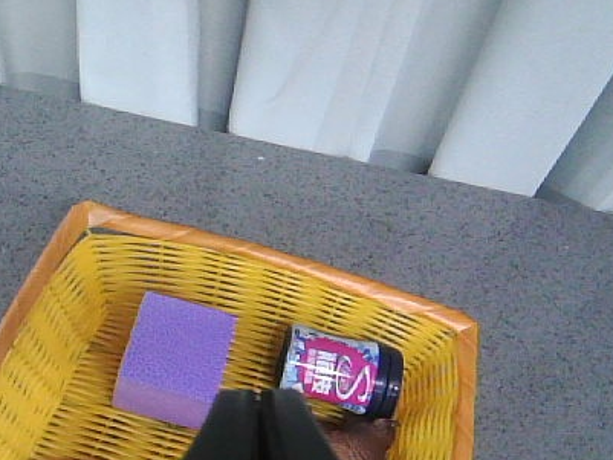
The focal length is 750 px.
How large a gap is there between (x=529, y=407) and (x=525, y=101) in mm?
231

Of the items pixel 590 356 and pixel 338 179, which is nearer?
pixel 590 356

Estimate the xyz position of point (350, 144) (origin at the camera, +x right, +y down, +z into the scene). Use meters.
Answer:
(0.038, -0.074, 0.660)

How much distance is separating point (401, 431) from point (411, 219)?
0.201 meters

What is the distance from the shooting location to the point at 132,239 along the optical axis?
19.56 inches

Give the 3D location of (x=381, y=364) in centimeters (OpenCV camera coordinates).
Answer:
(4.9, 8.8, 49.1)

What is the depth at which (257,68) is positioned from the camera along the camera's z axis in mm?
599

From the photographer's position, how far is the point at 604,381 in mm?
585

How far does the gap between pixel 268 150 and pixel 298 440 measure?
0.568 metres

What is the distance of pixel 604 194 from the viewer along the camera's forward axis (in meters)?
0.677

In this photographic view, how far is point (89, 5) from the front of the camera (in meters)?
0.576

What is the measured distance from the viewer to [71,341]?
48.2 centimetres

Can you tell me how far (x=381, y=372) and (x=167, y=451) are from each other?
147mm

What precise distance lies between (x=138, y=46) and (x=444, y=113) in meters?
0.261

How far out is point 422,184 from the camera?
0.665 meters

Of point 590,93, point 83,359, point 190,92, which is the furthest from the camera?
point 190,92

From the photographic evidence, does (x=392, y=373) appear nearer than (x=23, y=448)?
No

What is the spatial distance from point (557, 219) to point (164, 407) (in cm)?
39.5

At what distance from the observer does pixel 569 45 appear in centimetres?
54.9

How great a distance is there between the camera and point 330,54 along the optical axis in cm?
57.9

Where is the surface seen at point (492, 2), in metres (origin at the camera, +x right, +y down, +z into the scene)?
(0.135, -0.165, 0.569)

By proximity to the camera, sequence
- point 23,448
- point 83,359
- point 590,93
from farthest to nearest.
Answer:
1. point 590,93
2. point 83,359
3. point 23,448

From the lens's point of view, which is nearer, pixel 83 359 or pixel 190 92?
pixel 83 359
